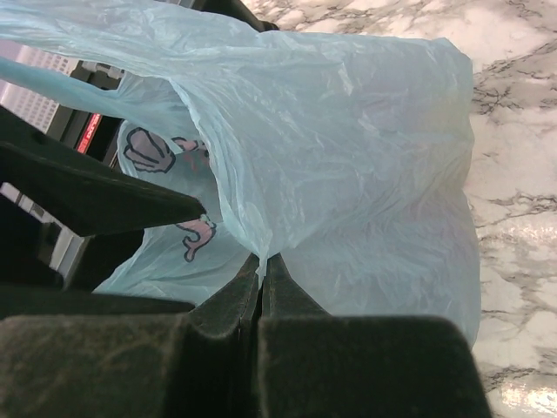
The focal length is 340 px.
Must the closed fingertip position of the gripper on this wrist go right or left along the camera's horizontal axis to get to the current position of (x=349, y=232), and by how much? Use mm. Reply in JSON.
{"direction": "right", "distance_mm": 45}

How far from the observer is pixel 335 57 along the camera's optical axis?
19.9 centimetres

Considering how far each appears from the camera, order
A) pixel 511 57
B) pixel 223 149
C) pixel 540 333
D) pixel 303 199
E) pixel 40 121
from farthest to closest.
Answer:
pixel 40 121, pixel 511 57, pixel 540 333, pixel 303 199, pixel 223 149

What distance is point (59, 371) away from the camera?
31 millimetres

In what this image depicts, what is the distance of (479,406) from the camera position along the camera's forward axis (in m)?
0.029

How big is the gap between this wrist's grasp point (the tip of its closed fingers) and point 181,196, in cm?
5.8

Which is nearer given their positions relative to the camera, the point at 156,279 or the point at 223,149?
the point at 223,149

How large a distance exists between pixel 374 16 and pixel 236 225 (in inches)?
17.39

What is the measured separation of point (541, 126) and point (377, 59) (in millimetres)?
237

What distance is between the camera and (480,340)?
1.070ft

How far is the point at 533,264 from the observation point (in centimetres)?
31.9

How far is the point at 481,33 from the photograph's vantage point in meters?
0.382

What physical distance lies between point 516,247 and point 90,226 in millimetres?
362

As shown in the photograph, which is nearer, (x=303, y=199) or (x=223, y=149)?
(x=223, y=149)

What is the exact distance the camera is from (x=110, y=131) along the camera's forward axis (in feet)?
1.161

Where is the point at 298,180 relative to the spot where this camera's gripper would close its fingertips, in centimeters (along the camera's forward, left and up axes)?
(1.1, -1.4, 3.4)

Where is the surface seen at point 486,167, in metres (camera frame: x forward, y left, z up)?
(0.353, -0.214, 0.045)

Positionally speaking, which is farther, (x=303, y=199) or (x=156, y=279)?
(x=156, y=279)

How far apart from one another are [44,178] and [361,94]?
171 mm

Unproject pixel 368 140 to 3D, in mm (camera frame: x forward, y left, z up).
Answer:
(200, -51, 41)

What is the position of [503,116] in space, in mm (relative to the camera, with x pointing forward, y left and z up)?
(355, -234, 99)

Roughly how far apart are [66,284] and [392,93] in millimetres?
323

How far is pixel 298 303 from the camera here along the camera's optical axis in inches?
3.46

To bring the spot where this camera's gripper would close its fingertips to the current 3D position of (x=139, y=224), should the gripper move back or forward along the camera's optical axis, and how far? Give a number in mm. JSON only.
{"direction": "forward", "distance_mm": 33}

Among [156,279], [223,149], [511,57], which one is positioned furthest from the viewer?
[511,57]

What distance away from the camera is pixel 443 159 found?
25.2 centimetres
